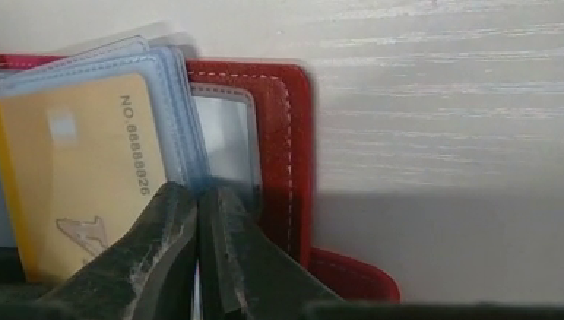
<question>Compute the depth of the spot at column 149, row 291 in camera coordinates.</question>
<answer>It's about 3.3 inches away.</answer>
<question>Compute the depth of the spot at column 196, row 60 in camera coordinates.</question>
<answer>It's about 5.9 inches away.</answer>
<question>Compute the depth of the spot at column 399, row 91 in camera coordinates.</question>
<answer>It's about 5.0 inches away.</answer>
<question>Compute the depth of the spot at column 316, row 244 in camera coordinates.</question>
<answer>It's about 5.8 inches away.</answer>
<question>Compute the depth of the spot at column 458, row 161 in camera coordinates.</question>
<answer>It's about 5.0 inches away.</answer>
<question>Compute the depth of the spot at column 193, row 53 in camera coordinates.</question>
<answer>It's about 5.9 inches away.</answer>
